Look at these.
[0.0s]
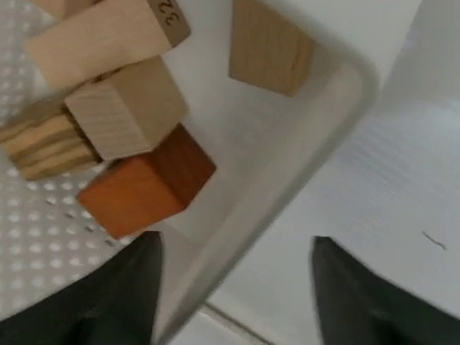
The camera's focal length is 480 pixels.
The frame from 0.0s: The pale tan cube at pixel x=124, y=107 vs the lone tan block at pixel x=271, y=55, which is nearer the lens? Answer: the lone tan block
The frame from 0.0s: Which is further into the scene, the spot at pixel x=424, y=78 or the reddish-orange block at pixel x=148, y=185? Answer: the reddish-orange block at pixel x=148, y=185
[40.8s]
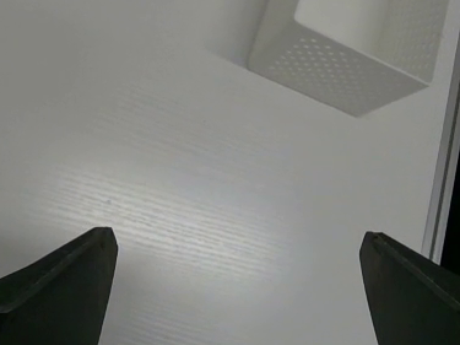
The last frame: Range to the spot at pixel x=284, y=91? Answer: approximately 0.433m
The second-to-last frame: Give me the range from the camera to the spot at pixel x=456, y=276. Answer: approximately 0.199m
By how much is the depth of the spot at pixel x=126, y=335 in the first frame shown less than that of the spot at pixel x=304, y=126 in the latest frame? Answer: 0.335m
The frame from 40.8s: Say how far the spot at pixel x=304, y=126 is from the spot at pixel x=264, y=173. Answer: approximately 0.059m
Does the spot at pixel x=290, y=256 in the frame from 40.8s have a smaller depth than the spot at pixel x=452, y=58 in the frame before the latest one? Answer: no
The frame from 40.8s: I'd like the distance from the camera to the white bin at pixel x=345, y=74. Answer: approximately 0.379m
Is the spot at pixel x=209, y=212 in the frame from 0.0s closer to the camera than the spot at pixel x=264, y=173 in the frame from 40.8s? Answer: yes
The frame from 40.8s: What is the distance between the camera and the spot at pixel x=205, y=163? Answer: approximately 0.402m
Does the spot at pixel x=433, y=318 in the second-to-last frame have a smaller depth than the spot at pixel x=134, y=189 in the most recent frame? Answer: yes
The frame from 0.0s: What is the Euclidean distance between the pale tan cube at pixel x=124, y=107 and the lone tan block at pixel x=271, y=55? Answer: approximately 0.062m
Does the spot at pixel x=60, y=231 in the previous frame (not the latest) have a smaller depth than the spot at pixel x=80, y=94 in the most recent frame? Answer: yes
